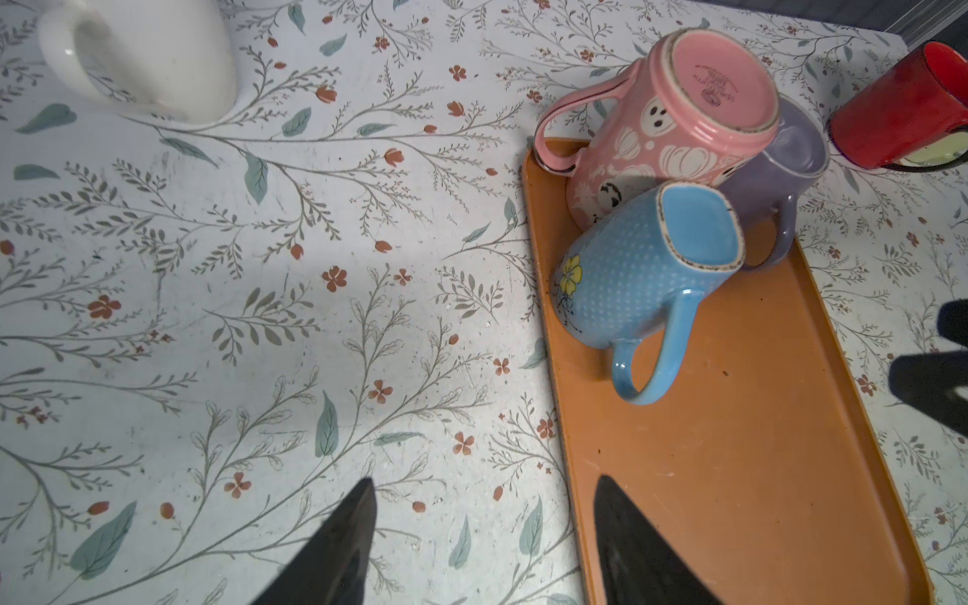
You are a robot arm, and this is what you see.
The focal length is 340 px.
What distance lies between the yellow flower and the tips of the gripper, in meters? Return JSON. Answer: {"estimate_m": 0.164}
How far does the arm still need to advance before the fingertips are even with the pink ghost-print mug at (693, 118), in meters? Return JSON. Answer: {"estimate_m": 0.140}
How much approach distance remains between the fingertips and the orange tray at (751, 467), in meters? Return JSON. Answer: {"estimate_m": 0.112}
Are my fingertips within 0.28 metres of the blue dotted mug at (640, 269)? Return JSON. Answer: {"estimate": true}
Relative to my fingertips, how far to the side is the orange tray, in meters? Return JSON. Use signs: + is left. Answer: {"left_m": -0.203}
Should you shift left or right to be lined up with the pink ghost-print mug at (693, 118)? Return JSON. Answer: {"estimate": "right"}
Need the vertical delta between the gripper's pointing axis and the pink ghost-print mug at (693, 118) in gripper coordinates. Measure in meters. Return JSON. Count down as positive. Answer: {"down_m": -0.089}
